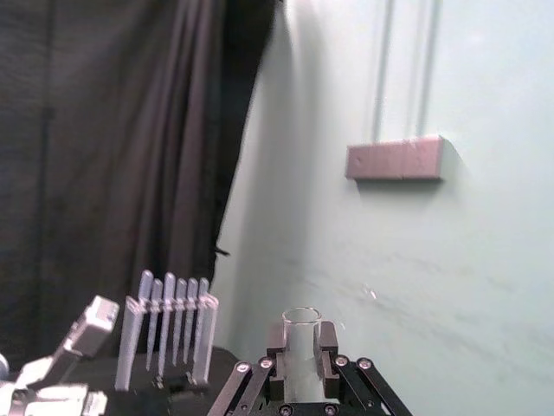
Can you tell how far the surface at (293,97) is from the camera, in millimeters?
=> 1264 mm
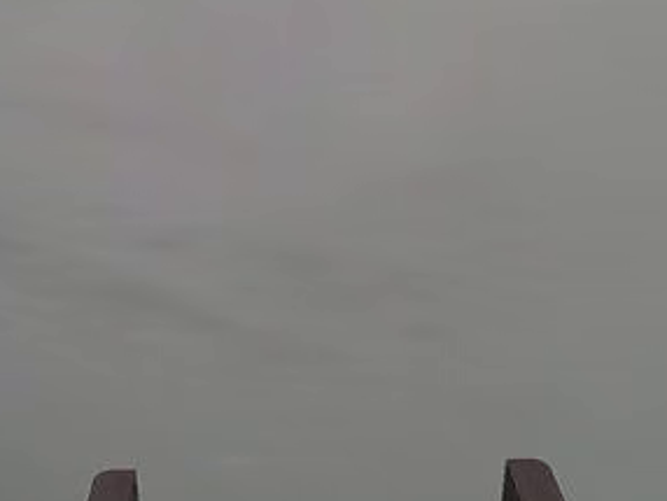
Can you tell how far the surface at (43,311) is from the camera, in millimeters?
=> 705 mm
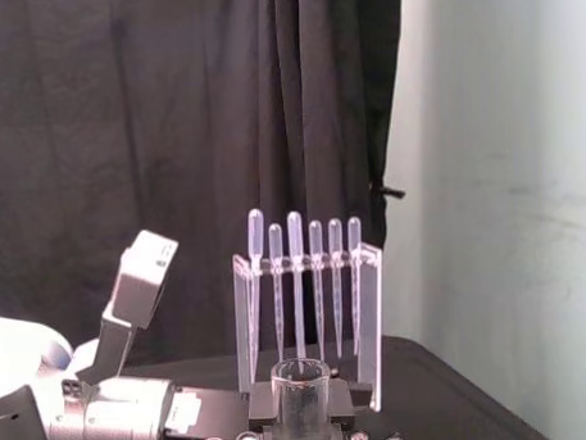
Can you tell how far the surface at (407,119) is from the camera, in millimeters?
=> 1366 mm
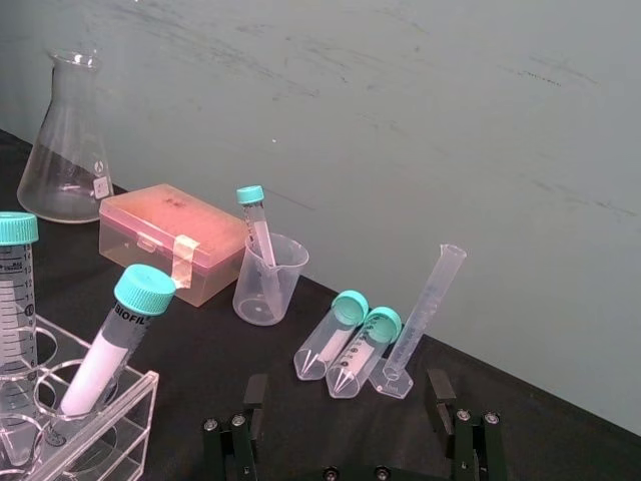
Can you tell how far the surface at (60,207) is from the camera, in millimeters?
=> 380 mm
